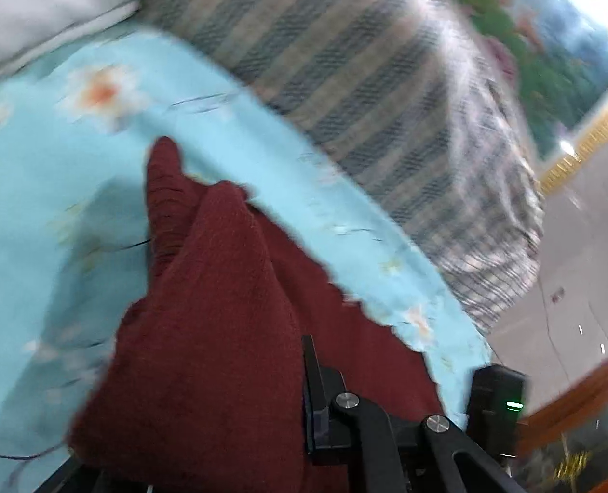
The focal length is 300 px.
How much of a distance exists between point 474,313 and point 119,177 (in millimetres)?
951

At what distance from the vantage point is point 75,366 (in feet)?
0.36

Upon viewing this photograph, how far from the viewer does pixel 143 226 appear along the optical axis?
0.636ft

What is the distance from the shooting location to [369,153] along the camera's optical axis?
48.3 centimetres

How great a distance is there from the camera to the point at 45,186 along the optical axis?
142 millimetres

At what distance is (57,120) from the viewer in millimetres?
171

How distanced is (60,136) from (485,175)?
71.6 cm

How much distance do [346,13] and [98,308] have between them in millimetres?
464

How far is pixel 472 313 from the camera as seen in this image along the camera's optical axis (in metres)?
0.80

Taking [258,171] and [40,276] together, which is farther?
[258,171]

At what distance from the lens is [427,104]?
430mm

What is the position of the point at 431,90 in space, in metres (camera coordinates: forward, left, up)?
(0.414, -0.215, 0.259)

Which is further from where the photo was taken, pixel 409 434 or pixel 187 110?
pixel 187 110

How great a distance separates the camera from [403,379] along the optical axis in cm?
31.0

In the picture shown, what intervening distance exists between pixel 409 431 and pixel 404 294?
470mm

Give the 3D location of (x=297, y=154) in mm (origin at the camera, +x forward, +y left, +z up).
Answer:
(436, 9, 138)

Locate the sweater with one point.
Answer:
(199, 336)

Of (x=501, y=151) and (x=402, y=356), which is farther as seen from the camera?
(x=501, y=151)
